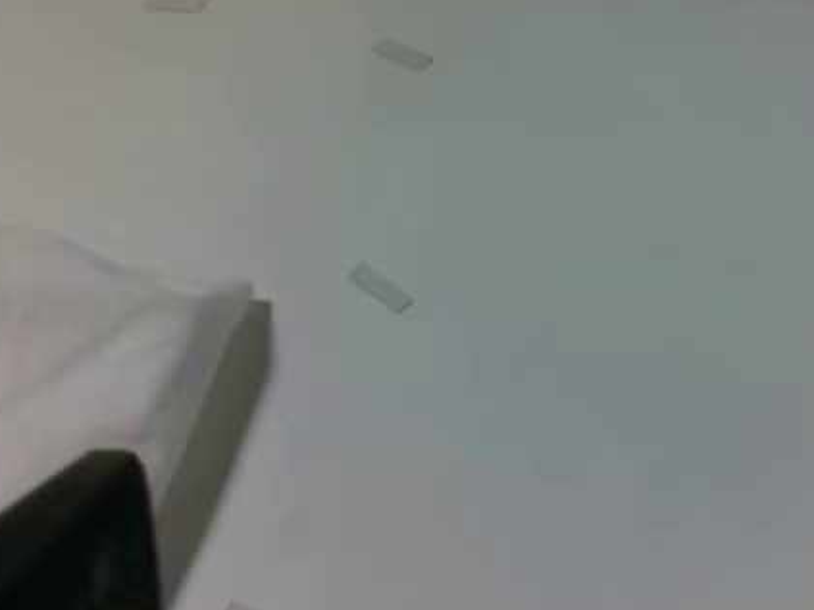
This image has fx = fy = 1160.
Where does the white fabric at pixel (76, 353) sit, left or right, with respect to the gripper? Left.
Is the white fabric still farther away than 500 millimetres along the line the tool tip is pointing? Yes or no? No.
